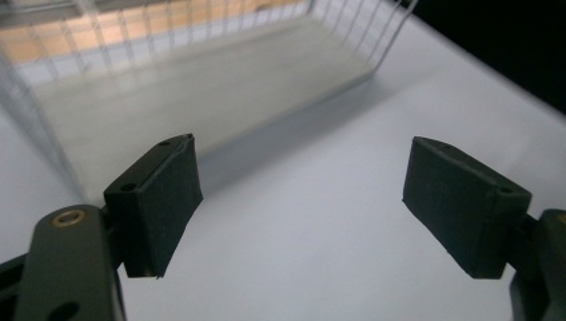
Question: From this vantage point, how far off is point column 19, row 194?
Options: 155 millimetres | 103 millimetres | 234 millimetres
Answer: 234 millimetres

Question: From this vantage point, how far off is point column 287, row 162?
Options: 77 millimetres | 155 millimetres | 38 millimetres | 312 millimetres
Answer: 312 millimetres

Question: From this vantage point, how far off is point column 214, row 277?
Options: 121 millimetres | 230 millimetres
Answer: 230 millimetres

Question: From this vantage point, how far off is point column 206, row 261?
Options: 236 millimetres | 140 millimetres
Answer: 236 millimetres

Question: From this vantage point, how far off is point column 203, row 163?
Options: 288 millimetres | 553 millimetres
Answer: 288 millimetres

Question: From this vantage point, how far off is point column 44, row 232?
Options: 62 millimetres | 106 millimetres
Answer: 62 millimetres

